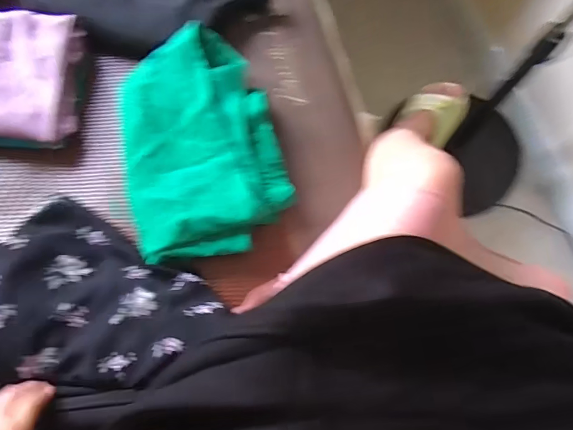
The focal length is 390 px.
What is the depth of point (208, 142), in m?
0.413
